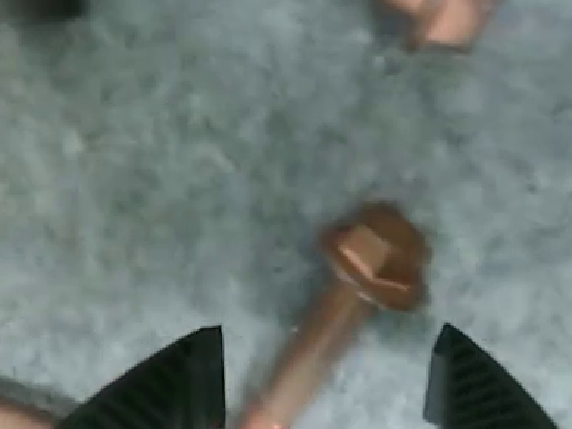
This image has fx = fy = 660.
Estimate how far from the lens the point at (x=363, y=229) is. 11.7 centimeters
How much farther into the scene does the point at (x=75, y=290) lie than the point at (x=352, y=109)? 2.2 centimeters
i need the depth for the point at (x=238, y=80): 12.0 centimeters
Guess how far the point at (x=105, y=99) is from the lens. 12.5 centimeters
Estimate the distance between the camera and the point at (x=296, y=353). 13.1 centimeters
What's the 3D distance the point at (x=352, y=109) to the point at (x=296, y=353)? 4.9 centimeters
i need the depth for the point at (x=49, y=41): 12.3 centimeters
